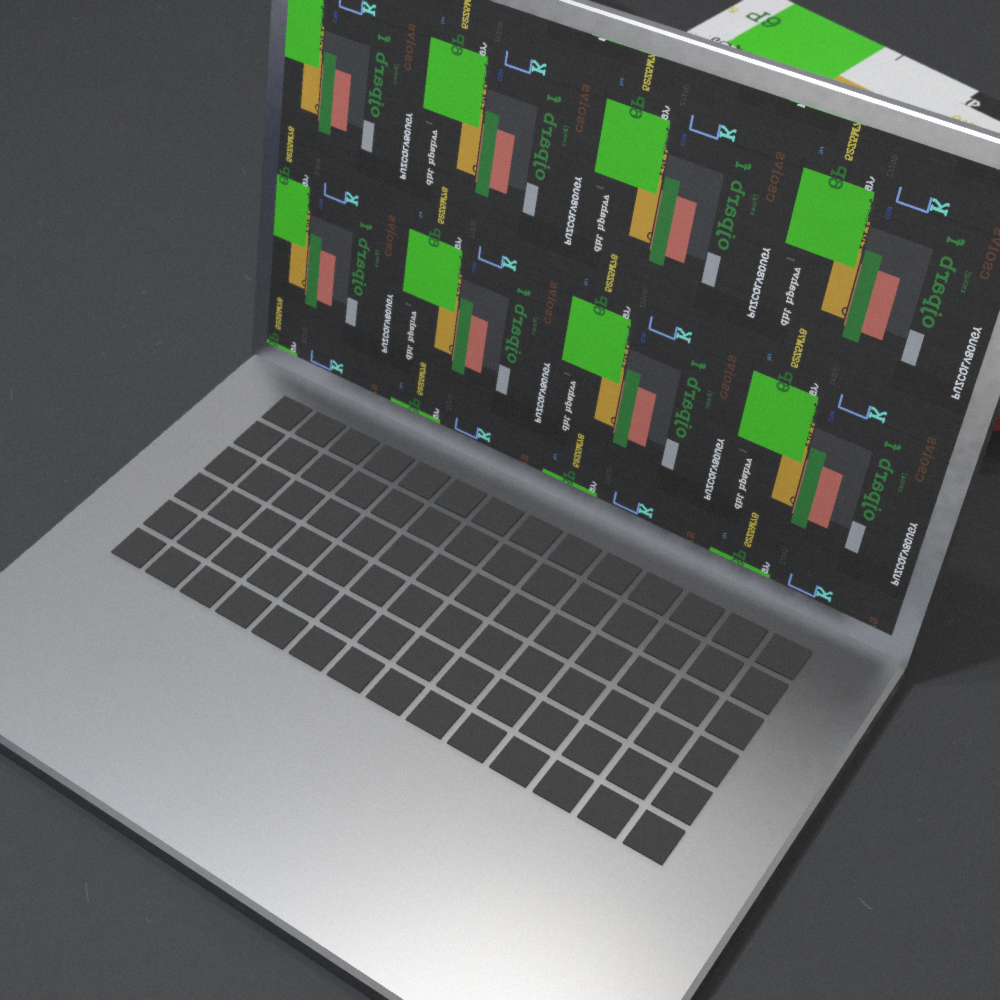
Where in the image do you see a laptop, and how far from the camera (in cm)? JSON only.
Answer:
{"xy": [530, 500], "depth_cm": 68.6}

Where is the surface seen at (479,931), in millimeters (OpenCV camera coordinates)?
(-7, 145, 551)

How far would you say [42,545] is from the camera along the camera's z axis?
678mm

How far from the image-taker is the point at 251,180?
868 millimetres

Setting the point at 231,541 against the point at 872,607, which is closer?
the point at 872,607

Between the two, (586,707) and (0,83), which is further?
(0,83)

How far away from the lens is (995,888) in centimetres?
56.8

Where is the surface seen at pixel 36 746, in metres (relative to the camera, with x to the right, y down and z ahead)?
(-0.172, 0.092, 0.609)

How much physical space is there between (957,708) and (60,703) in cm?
34.0

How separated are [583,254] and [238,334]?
220 mm

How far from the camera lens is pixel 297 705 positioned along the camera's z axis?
617 mm

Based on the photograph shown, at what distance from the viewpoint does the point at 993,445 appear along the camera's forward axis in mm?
715

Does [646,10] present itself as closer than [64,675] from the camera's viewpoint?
No

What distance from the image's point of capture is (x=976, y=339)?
0.554m

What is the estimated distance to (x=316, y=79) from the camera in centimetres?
67.1

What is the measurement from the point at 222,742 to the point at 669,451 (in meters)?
0.205

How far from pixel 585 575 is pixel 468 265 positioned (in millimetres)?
134

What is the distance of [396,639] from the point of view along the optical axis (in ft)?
2.087
